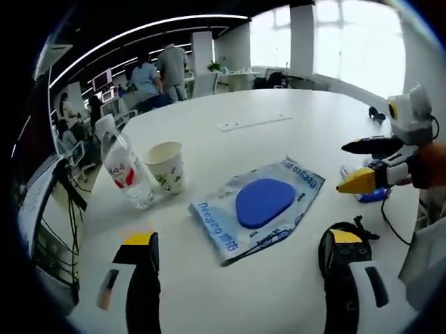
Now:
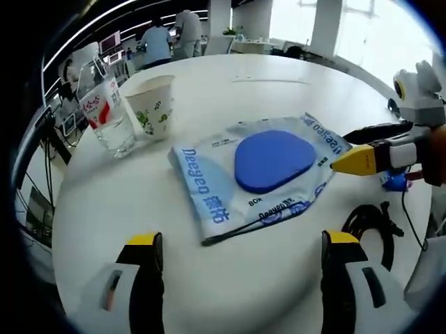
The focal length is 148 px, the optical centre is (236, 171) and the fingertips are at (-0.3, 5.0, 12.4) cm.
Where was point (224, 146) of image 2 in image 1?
[227, 197]
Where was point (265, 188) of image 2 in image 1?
[259, 224]
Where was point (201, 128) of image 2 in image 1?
[205, 180]
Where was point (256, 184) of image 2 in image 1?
[252, 222]
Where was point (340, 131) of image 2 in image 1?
[318, 163]
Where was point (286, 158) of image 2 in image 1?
[272, 199]
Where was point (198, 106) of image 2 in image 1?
[200, 161]
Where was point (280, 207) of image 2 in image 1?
[270, 235]
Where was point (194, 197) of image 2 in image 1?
[213, 236]
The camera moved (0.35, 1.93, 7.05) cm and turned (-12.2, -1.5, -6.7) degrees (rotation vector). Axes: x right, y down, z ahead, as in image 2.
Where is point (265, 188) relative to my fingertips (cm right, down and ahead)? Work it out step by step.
Same point in image 1: (259, 224)
Lens distortion: small
With the camera's turn undone = (259, 224) rotated by (12.2, 1.5, 6.7) degrees = (257, 193)
Parallax in x = 257 - 265 = -8 px, too small to triangulate
Depth ≈ 14.0 cm
Right of the camera = (x - centre x) × depth / focal length = (265 - 236) × 14.0 / 148 = 2.7 cm
Down from the camera = (y - centre y) × depth / focal length = (188 - 171) × 14.0 / 148 = 1.6 cm
Offset = (right, down, depth) - fingertips = (2.7, 1.6, 14.0) - (-0.3, 5.0, 12.4) = (3.0, -3.4, 1.6) cm
Would the fingertips close on that exact spot? no
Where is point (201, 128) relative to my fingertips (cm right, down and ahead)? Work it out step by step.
Same point in image 1: (205, 180)
Lens distortion: too large to triangulate
Depth ≈ 21.1 cm
Right of the camera ≈ -5.3 cm
Down from the camera ≈ -6.5 cm
Offset = (right, down, depth) - fingertips = (-5.3, -6.5, 21.1) - (-0.3, 5.0, 12.4) = (-5.0, -11.5, 8.7) cm
Would the fingertips close on that exact spot? no
